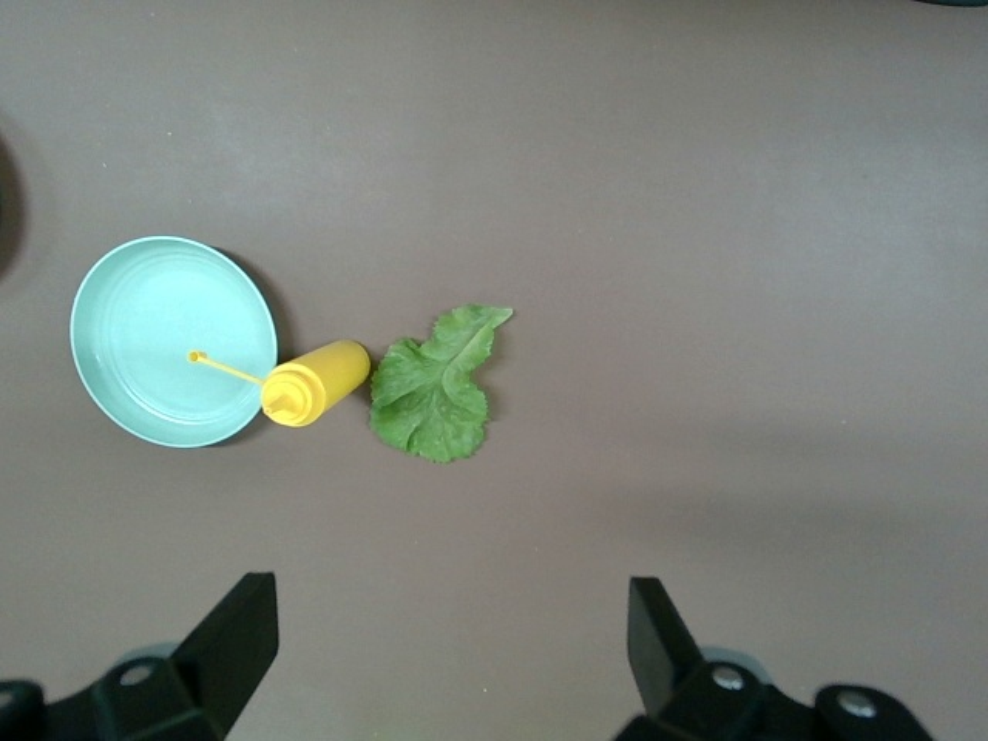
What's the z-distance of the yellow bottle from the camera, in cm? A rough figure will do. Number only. 42
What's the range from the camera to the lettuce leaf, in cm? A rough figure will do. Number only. 56
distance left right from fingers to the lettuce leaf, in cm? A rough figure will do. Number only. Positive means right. -5
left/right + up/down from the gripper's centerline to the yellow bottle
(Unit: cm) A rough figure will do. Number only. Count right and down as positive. (-12, -2)
